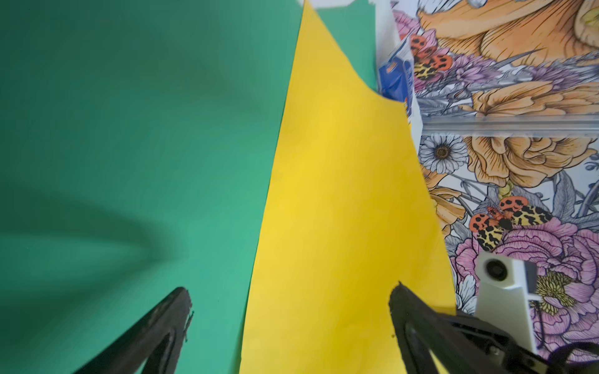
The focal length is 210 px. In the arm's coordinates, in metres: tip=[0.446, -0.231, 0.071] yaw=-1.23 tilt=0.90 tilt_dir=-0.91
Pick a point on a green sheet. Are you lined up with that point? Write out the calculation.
Green sheet: at (144, 90)
Going straight down, the gripper lands at: (221, 252)
Error right in the picture ≈ -0.030 m
Error up in the picture ≈ 0.087 m
Picture right, in the arm's axes = (cos(yaw), sin(yaw)) = (cos(-1.23), sin(-1.23)) = (0.334, -0.942)
Picture up, in the arm's axes = (-sin(yaw), cos(yaw)) = (0.942, 0.334)
Move = error right × picture right + error up × picture up = -0.030 × (0.334, -0.942) + 0.087 × (0.942, 0.334) = (0.072, 0.057) m
Target = tip + move = (0.446, -0.231) + (0.072, 0.057) = (0.518, -0.174) m
Length of the move = √(0.072² + 0.057²) = 0.092 m
Lined up (within 0.02 m)? 0.092 ≥ 0.02, so no
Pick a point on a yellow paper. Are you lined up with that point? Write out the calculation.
Yellow paper: at (350, 203)
Going straight down, the gripper lands at: (221, 252)
Error right in the picture ≈ 0.158 m
Error up in the picture ≈ -0.007 m, after correcting for the viewing angle (in raw pixels, the point is above the landing spot)
Picture right, in the arm's axes = (cos(yaw), sin(yaw)) = (cos(-1.23), sin(-1.23)) = (0.334, -0.942)
Picture up, in the arm's axes = (-sin(yaw), cos(yaw)) = (0.942, 0.334)
Move = error right × picture right + error up × picture up = 0.158 × (0.334, -0.942) + (-0.007) × (0.942, 0.334) = (0.046, -0.151) m
Target = tip + move = (0.446, -0.231) + (0.046, -0.151) = (0.492, -0.382) m
Length of the move = √(0.046² + (-0.151)²) = 0.158 m
Lined up (within 0.02 m)? 0.158 ≥ 0.02, so no
